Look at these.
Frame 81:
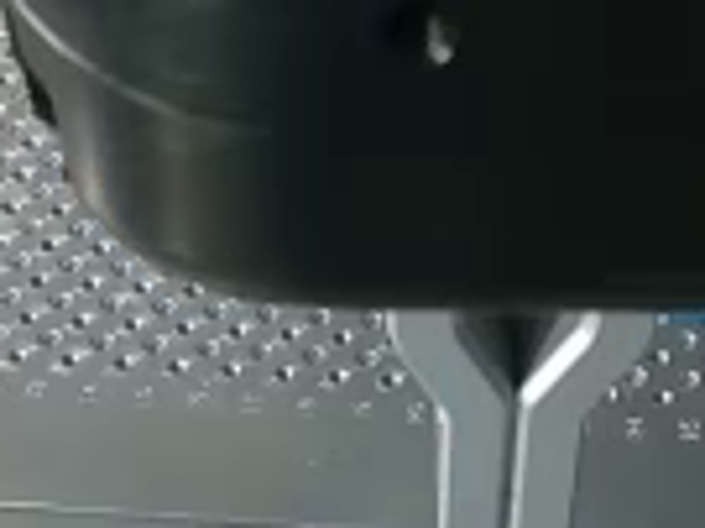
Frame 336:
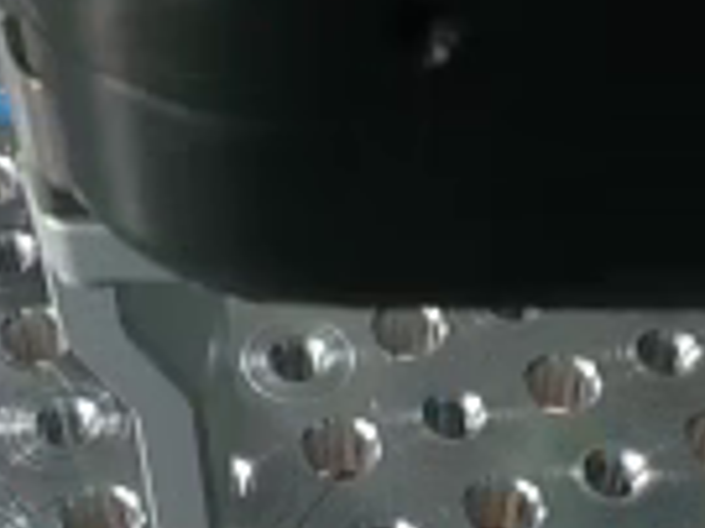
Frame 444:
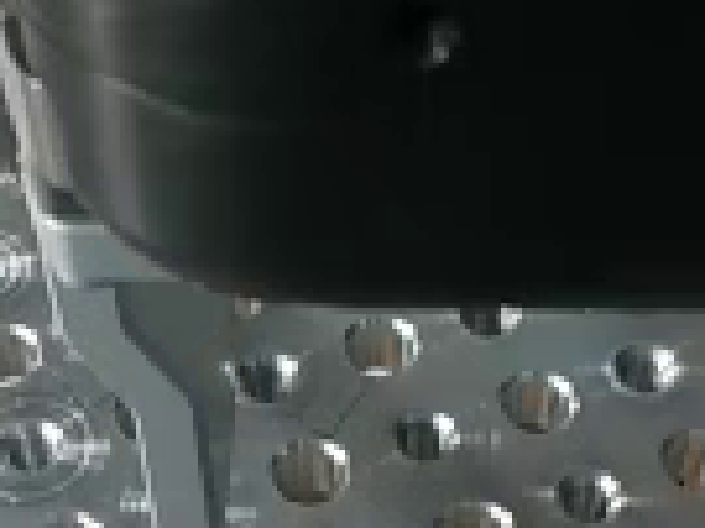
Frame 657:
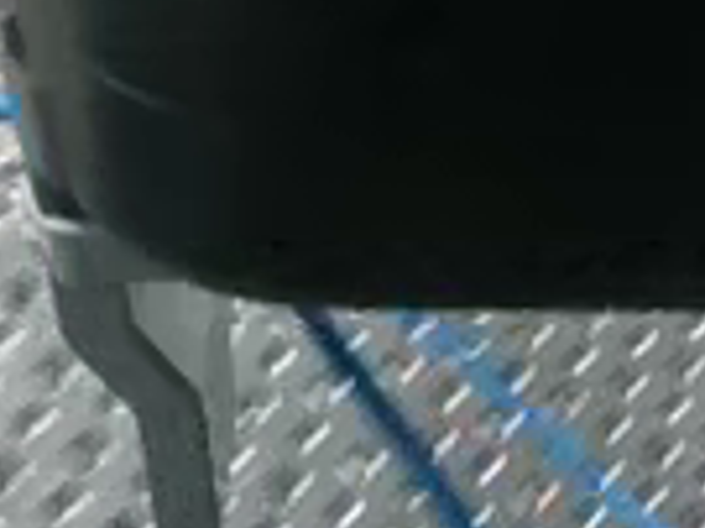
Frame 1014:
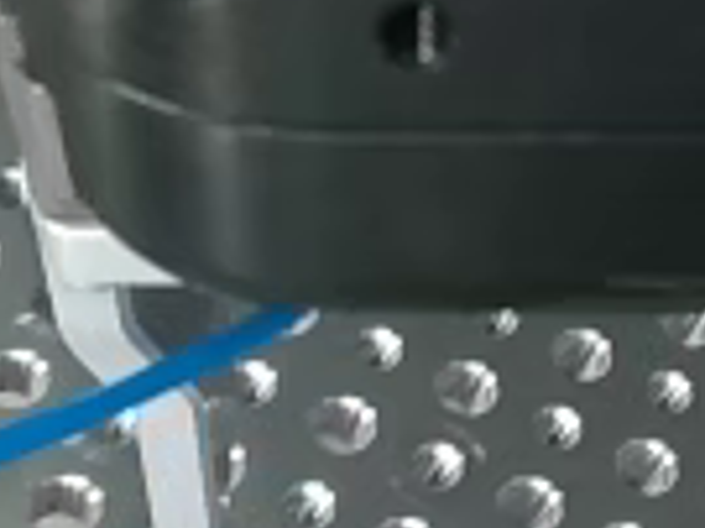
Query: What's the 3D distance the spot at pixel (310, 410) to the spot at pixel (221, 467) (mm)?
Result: 15 millimetres
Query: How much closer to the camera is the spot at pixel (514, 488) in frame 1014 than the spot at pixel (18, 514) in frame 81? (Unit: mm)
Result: 322 millimetres
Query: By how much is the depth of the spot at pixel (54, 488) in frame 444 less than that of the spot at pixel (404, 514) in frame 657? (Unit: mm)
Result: 185 millimetres
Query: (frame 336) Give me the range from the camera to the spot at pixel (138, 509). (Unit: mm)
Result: 176 millimetres
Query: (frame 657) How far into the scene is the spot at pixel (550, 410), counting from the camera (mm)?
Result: 390 millimetres
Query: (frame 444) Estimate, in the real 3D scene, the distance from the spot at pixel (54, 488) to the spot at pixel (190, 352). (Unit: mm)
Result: 39 millimetres
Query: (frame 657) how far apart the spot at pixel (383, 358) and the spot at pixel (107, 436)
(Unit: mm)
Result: 72 millimetres
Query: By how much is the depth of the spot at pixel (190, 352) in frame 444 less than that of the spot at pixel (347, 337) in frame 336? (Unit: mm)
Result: 46 millimetres
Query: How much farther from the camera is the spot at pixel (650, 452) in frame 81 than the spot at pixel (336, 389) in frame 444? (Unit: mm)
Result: 373 millimetres
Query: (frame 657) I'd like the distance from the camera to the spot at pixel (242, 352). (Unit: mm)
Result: 369 millimetres
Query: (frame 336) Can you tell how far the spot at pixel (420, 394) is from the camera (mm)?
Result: 188 millimetres
